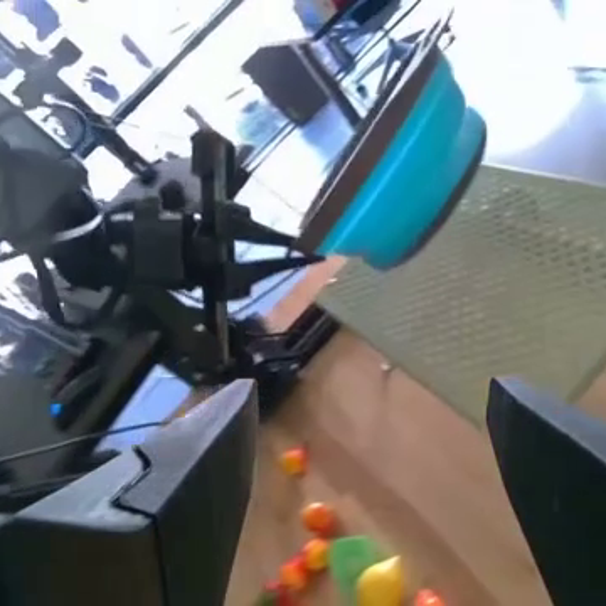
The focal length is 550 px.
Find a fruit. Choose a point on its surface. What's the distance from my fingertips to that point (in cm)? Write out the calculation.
Where the fingertips would meet: at (383, 395), depth: about 10.9 cm
Fruit: at (381, 581), depth: about 49.1 cm
Ahead = object depth - fingertip depth = 49.1 - 10.9 = 38.2 cm
Right of the fingertips: about 3.5 cm
Down from the fingertips: about 23.5 cm
Distance = sqrt(ahead^2 + right^2 + down^2) = sqrt(38.2^2 + 3.5^2 + 23.5^2) = 45.0 cm
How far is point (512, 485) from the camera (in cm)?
9.4
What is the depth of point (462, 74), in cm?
302.8
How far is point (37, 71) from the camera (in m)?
1.205
